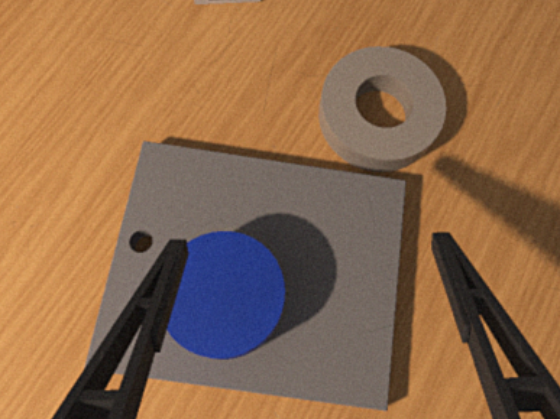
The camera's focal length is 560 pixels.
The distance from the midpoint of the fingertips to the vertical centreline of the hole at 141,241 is 0.079 metres.
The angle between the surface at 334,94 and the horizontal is 0°.
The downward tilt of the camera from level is 74°.
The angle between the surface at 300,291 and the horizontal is 0°.
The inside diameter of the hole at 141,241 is 0.011 metres.
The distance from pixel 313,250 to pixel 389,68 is 0.111 metres.
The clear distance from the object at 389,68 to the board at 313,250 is 0.007 metres.
